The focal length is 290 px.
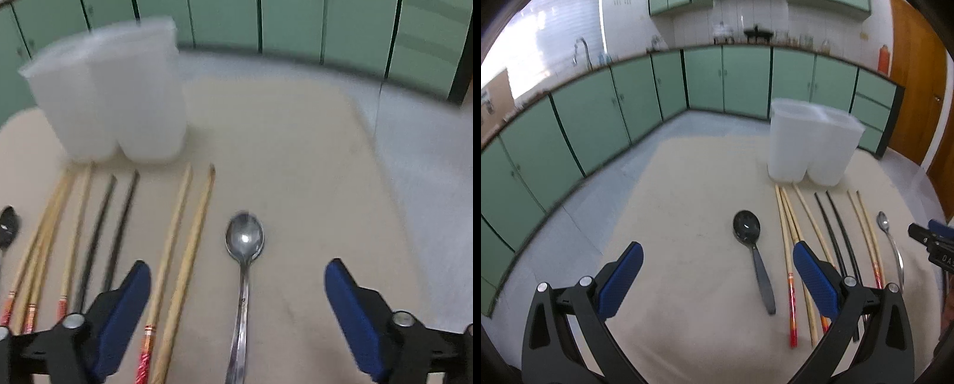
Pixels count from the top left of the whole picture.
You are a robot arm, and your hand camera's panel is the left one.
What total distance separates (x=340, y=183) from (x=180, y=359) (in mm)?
192

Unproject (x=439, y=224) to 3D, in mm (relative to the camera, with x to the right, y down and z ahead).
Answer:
(676, 112, 767)

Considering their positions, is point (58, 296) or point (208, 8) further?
point (208, 8)

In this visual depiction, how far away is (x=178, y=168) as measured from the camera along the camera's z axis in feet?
0.876

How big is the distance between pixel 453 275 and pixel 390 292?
74.9 cm

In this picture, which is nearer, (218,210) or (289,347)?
(289,347)

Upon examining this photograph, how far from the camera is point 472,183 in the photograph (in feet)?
2.839

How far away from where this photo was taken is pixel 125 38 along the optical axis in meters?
0.228

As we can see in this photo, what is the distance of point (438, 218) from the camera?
2.573 ft

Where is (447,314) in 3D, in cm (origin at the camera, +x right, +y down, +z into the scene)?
(59.0, 34.9, 57.8)

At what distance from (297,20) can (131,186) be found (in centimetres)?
144.5

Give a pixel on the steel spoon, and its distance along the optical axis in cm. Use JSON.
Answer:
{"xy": [241, 298], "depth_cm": 18.1}

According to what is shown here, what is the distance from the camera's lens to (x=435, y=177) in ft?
2.943

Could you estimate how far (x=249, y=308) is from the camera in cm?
17.7

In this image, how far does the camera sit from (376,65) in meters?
1.269

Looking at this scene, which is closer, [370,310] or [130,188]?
[370,310]

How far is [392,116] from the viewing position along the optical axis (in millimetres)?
1146

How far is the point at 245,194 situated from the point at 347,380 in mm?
166
